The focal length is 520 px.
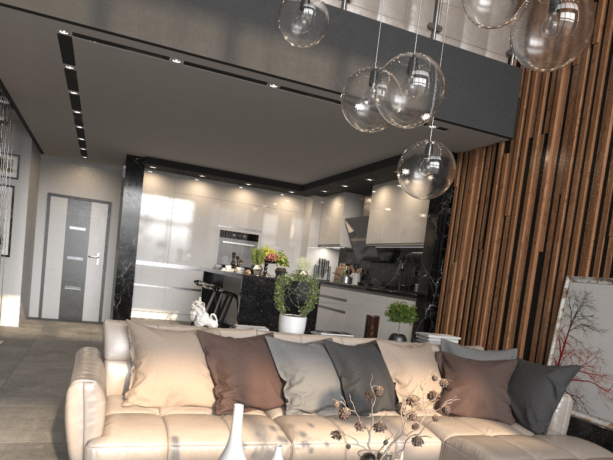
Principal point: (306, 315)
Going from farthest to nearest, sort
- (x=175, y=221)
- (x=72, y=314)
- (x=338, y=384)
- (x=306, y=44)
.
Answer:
(x=72, y=314), (x=175, y=221), (x=338, y=384), (x=306, y=44)

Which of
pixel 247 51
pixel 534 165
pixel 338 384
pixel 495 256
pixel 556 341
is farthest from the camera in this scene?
pixel 495 256

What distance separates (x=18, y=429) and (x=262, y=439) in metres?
1.82

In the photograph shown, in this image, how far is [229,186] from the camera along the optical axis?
851 centimetres

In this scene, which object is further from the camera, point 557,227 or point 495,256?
point 495,256

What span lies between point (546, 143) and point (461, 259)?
129 centimetres

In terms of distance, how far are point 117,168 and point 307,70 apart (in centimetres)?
593

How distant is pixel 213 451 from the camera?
2.64 m

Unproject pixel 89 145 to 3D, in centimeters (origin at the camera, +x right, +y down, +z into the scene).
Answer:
(-302, -236, 730)

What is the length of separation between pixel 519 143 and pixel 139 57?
3194mm

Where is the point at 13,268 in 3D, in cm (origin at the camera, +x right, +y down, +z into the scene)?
(-414, -67, 741)

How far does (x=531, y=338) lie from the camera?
431 cm

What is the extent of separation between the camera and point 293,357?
10.9 feet

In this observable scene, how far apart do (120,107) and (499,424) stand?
4506mm

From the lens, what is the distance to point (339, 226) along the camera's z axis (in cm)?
813

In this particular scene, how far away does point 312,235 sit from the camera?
8.81 metres

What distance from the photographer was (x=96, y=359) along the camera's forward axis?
3.02 m

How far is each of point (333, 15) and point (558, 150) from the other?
6.77ft

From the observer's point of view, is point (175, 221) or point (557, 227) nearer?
point (557, 227)

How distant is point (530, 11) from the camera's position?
61.5 inches

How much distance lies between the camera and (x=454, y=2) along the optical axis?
438cm

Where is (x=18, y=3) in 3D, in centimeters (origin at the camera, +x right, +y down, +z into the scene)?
(-176, -190, 320)

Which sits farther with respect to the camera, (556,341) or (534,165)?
(534,165)
